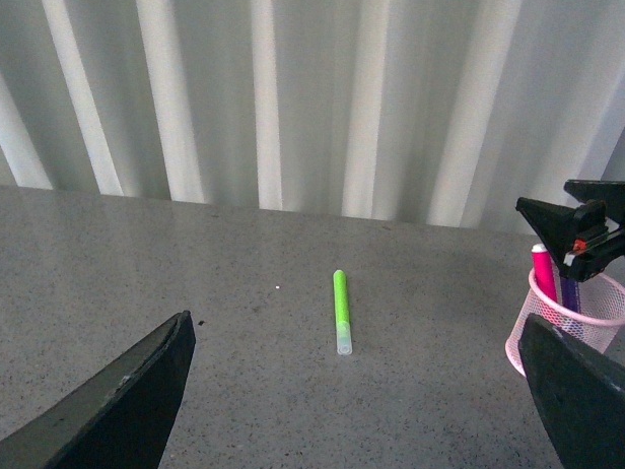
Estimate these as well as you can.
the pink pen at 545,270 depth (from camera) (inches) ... 15
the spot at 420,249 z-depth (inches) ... 24
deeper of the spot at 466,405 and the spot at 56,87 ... spot at 56,87
